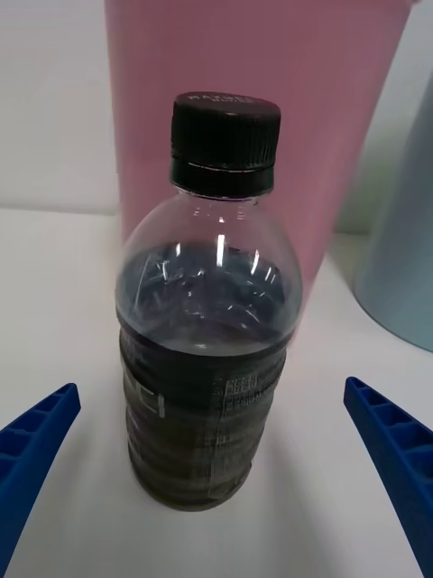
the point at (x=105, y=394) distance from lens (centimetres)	23.1
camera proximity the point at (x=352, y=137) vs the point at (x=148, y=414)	point at (x=148, y=414)
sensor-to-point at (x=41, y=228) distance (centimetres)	39.4
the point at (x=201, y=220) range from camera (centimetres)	10.8
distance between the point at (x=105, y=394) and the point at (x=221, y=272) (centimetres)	16.1
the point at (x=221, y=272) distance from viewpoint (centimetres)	10.8
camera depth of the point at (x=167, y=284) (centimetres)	10.8
